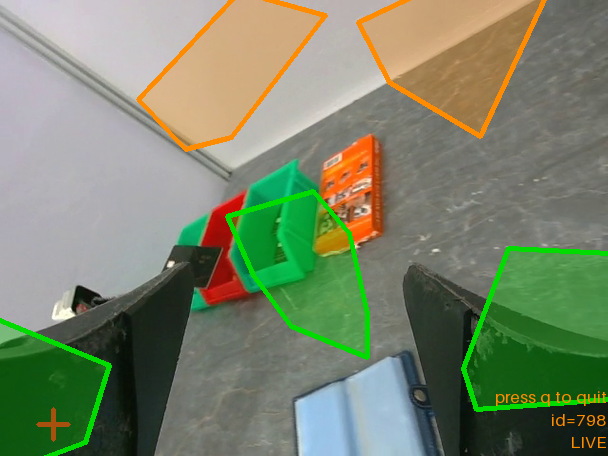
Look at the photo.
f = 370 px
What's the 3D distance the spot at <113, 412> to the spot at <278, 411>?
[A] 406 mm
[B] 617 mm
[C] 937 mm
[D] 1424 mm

[A]

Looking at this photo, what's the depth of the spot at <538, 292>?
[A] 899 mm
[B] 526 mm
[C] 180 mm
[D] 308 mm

[D]

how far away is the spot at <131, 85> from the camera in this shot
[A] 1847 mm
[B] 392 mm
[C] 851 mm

[C]

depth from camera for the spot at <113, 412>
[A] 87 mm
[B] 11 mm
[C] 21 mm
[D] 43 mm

[A]

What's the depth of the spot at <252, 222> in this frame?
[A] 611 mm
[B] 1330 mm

[A]

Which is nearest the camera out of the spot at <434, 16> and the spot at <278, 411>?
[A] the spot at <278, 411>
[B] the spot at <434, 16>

[A]

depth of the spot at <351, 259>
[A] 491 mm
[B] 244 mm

[A]

